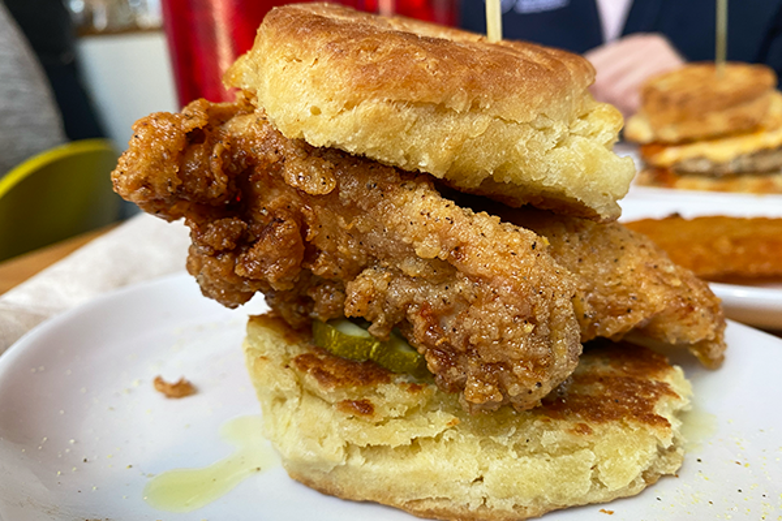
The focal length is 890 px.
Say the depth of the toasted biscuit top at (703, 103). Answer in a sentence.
The estimated depth of the toasted biscuit top at (703, 103) from the camera is 513mm.
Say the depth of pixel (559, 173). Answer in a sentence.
The estimated depth of pixel (559, 173) from the camera is 195mm.
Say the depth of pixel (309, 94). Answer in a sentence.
The estimated depth of pixel (309, 94) from the camera is 181mm.
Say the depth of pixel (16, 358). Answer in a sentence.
The estimated depth of pixel (16, 358) from the camera is 233mm.
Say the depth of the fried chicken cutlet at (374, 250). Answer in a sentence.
The estimated depth of the fried chicken cutlet at (374, 250) from the camera is 196mm.
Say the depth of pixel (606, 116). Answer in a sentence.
The estimated depth of pixel (606, 116) from the camera is 205mm.
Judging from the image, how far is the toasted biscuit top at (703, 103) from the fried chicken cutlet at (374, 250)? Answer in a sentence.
Between the toasted biscuit top at (703, 103) and the fried chicken cutlet at (374, 250), the distance is 377mm.
